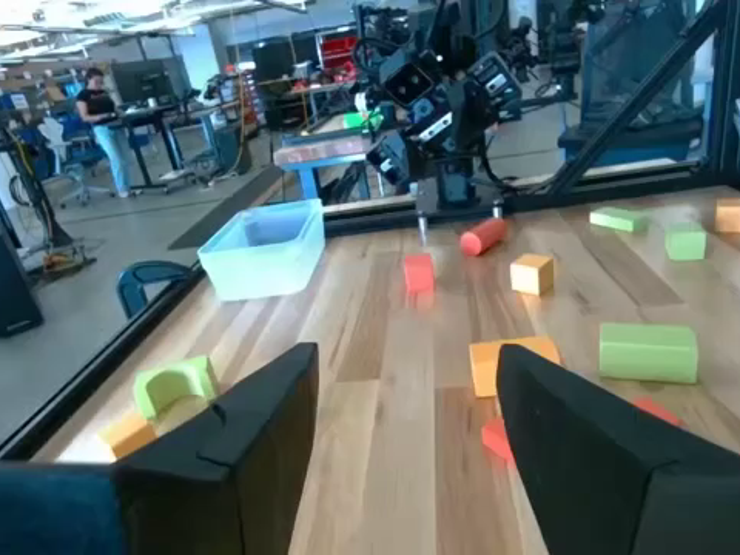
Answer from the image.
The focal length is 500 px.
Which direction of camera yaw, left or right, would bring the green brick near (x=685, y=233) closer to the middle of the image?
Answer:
Right
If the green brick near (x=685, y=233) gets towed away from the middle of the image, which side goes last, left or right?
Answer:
Left
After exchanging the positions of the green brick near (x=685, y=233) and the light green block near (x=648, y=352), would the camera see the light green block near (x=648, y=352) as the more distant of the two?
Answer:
Yes
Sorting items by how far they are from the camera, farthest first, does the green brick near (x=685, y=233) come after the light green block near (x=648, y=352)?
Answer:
No
